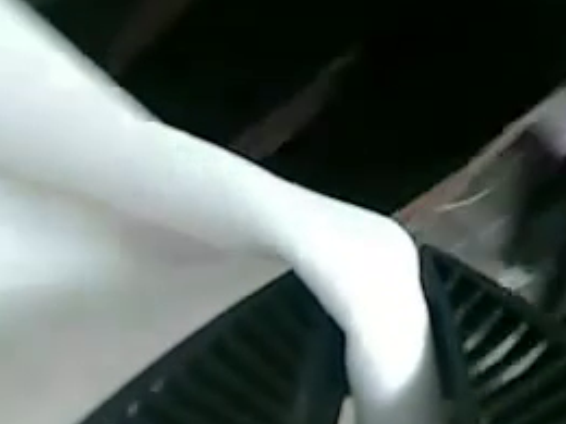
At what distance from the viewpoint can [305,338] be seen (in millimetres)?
115

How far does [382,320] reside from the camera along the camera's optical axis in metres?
0.117

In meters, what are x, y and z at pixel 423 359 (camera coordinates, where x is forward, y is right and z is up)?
(0.117, 0.017, -0.018)

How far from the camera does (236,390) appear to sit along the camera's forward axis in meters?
0.106

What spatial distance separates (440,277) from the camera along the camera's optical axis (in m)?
0.122

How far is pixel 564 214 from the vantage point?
8.681ft

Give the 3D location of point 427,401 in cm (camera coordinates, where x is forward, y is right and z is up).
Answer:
(11.7, 1.7, -2.2)

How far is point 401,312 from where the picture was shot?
0.119 metres

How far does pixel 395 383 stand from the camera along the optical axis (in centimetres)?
11.6

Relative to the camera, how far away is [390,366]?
0.379 feet

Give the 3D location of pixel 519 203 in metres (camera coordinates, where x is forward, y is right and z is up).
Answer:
(2.570, 0.625, 0.018)

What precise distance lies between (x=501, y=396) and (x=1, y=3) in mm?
565

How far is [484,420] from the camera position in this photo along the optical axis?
97mm
